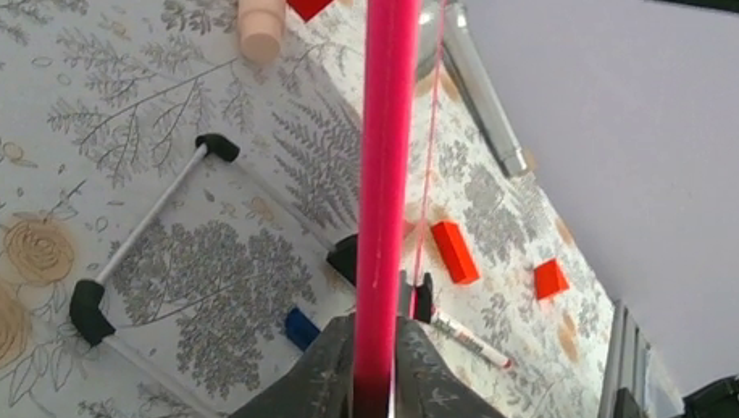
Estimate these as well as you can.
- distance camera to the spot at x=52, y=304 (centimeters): 25.8
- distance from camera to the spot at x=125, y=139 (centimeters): 33.2
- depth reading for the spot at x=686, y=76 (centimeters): 80.8
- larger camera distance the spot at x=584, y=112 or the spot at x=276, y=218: spot at x=584, y=112
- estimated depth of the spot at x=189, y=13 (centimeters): 43.1
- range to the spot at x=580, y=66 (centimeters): 84.8
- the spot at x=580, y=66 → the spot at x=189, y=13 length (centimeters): 55.7
